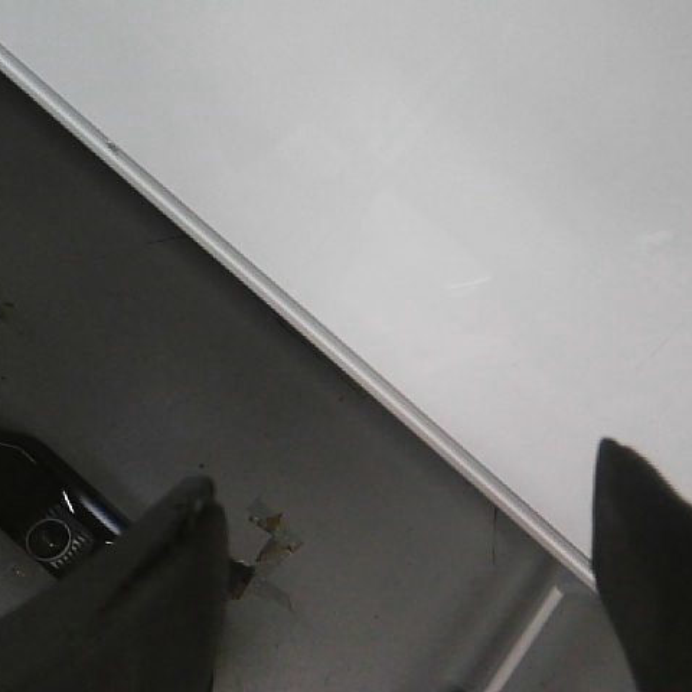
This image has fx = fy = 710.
Tell me whether the whiteboard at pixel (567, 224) is left or right of the end effector.
Right
Along the direction of approach, how far does the whiteboard lie ahead of the tips?
26.9 centimetres
